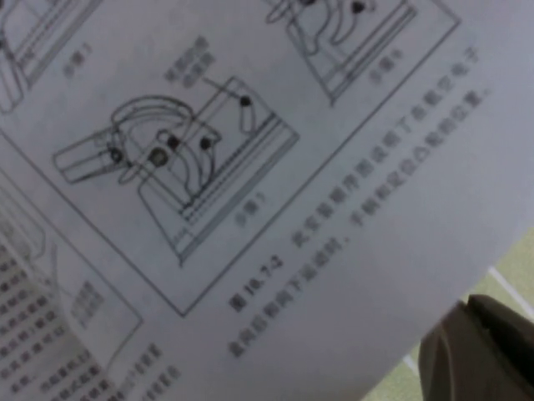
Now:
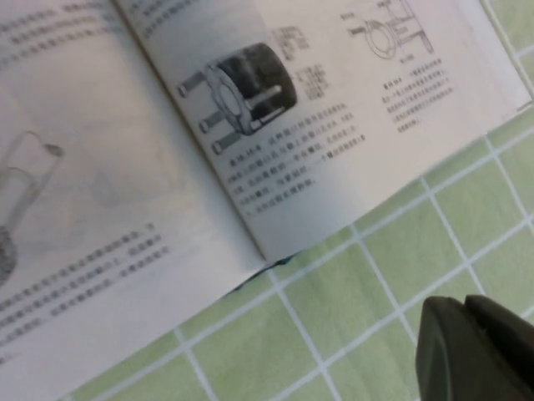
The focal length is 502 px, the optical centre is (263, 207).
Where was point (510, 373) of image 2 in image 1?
on the gripper
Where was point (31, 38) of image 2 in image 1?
out of view
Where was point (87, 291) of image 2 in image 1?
out of view
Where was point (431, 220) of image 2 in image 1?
hidden
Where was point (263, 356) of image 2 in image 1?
out of view
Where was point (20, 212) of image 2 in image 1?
out of view
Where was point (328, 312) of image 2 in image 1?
out of view
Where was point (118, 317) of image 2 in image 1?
out of view
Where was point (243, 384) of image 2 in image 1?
out of view
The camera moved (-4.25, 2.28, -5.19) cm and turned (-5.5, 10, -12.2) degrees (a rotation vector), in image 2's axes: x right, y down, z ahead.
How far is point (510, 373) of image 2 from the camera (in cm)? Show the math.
In image 1: it moves with the camera, so can't triangulate
Depth by eye ≈ 8.0 cm
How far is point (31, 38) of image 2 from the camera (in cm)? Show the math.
In image 1: out of view, so can't triangulate
Depth by eye ≈ 19.3 cm
